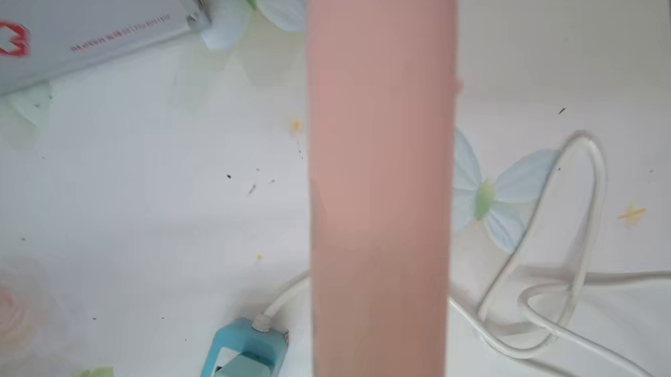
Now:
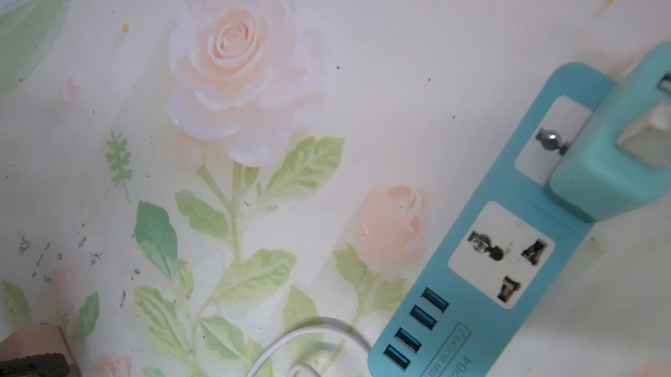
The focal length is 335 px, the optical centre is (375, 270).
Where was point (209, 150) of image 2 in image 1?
out of view
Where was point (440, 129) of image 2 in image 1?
[177, 349]
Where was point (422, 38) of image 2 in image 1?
[149, 291]
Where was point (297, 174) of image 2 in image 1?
out of view
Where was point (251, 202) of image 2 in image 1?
out of view
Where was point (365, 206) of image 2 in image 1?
out of view
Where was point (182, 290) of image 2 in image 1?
out of view
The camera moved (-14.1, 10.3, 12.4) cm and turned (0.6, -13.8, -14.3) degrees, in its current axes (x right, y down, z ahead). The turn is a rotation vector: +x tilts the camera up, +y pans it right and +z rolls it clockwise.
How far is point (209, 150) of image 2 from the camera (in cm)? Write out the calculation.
In image 1: out of view, so can't triangulate
Depth by eye ≈ 22.1 cm
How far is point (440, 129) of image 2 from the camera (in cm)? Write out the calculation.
In image 1: (177, 349)
Lens distortion: small, but non-square pixels can throw off triangulation
Depth by eye ≈ 18.7 cm
